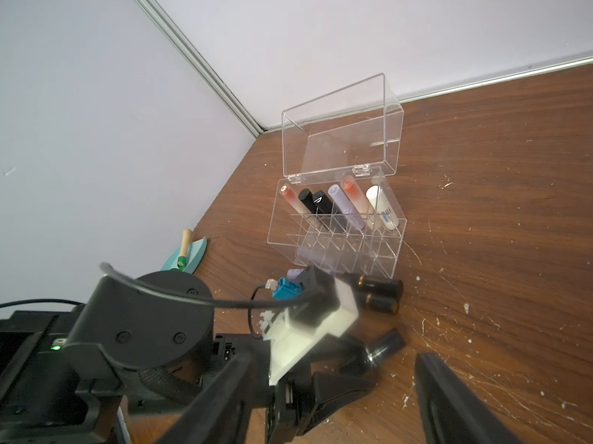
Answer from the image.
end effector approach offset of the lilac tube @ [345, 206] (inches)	10.2
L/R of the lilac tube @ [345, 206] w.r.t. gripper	right
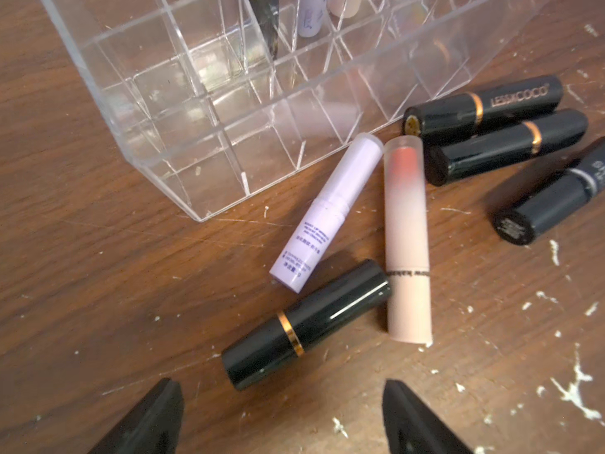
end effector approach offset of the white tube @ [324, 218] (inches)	2.3
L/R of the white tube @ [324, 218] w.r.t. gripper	right
